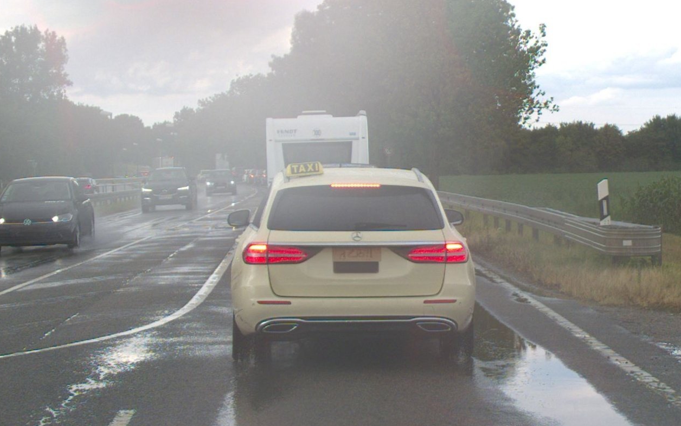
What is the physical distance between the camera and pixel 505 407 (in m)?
11.6

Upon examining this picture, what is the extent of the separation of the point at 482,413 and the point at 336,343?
7.50 ft

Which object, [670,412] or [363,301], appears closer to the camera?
[670,412]

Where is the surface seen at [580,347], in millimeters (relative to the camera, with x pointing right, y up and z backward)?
(1956, -1086, -15082)

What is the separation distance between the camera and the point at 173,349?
15.5 metres

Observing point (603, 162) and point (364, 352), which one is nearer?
point (364, 352)

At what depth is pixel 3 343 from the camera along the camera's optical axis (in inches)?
641

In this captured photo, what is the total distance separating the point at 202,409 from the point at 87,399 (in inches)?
40.7

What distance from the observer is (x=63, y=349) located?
51.0 ft

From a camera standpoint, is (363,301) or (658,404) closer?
(658,404)

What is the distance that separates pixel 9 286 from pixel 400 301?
1221cm

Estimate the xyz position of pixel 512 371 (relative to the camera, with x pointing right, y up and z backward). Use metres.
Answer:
(1.23, -1.13, -13.31)

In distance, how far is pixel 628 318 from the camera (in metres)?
18.0

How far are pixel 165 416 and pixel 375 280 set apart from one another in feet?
8.00

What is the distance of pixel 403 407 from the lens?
39.1 ft

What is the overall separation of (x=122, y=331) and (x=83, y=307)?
9.64 feet

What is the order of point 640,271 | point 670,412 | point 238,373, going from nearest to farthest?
point 670,412
point 238,373
point 640,271

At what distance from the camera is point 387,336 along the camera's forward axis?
13.0 m

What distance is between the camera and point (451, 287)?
13191 mm

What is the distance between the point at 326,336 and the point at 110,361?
233cm

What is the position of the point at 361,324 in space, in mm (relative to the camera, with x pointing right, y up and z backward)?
(150, -778, -13125)

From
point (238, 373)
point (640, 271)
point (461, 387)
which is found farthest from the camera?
point (640, 271)

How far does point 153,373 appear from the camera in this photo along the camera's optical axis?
13.7 metres
